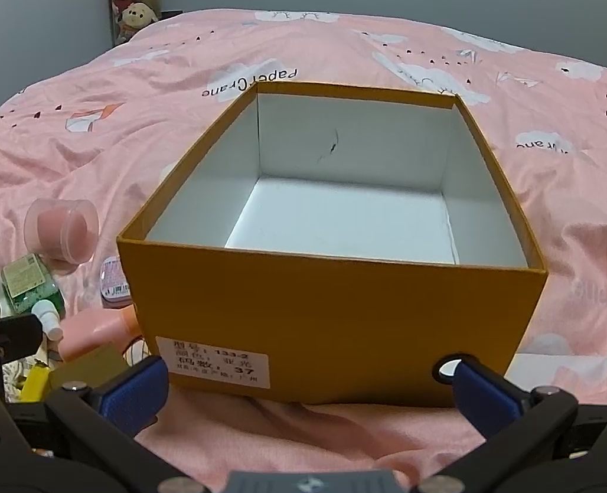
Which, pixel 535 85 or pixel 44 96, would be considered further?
pixel 535 85

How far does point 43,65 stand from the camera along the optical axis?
154.4 cm

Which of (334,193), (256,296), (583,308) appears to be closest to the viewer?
(256,296)

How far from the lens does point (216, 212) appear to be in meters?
0.368

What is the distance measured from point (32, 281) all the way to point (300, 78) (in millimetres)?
515

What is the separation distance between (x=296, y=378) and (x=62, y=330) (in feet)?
0.662

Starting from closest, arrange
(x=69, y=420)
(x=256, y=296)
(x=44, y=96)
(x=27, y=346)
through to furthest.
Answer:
(x=69, y=420)
(x=27, y=346)
(x=256, y=296)
(x=44, y=96)

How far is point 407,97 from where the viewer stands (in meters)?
0.425

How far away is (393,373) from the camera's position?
0.232 metres

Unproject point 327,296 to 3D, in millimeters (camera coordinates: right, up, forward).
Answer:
(11, -23, 207)

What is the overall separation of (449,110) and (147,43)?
858mm

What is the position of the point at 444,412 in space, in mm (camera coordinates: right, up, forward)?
(83, -97, 239)

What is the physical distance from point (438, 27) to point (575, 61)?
430 millimetres

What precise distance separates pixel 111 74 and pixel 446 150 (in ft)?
2.026

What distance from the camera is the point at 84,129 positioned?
0.557 metres

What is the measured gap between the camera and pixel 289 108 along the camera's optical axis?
0.446 metres

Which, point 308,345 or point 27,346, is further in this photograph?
point 308,345

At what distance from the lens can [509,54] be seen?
1.071 metres

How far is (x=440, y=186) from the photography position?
18.47 inches

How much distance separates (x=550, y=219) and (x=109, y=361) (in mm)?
375

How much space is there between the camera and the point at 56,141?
1.621 feet

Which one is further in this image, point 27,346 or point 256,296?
point 256,296

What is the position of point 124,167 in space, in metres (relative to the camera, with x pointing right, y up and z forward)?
(-0.201, 0.089, 0.464)
